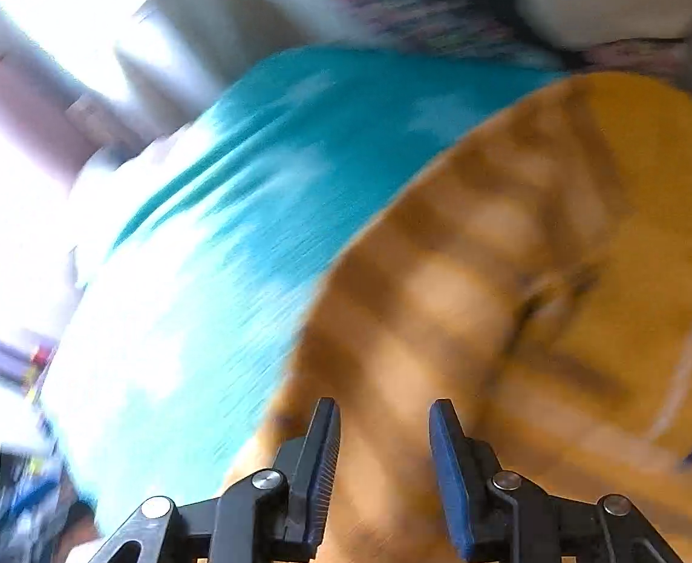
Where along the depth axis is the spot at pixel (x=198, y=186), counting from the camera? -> 30.5 centimetres
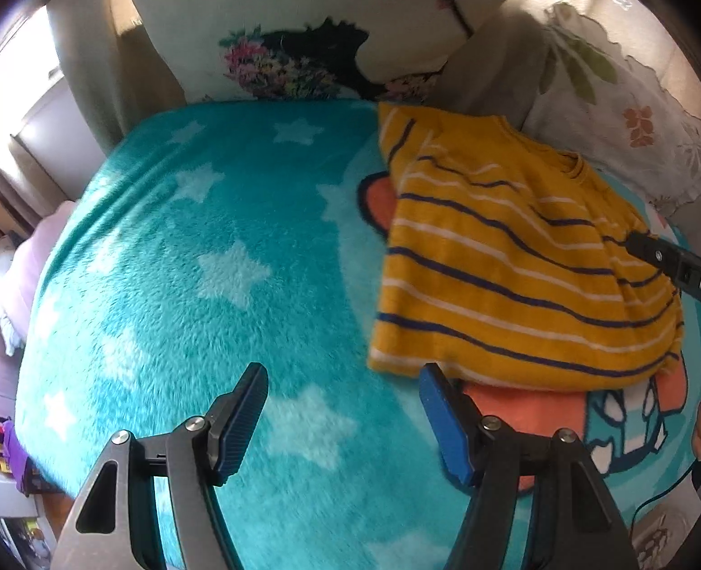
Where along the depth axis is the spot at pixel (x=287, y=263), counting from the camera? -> 19.1 centimetres
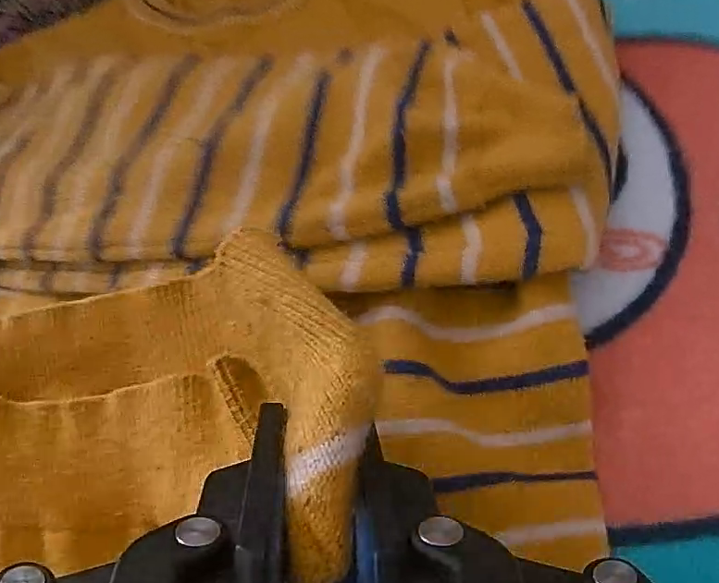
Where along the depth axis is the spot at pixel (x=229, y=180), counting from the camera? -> 22.3 centimetres
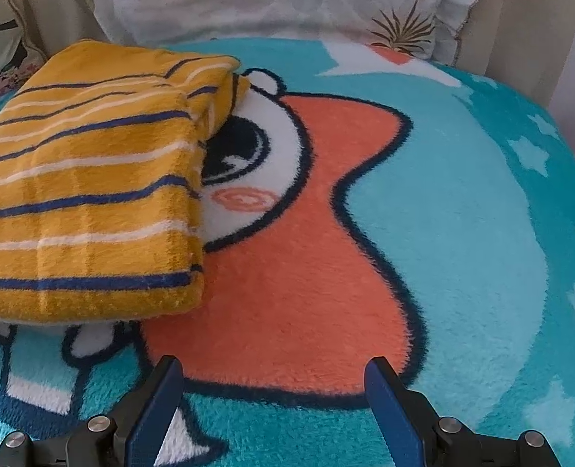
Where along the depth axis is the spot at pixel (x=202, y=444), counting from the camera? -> 11.6 centimetres
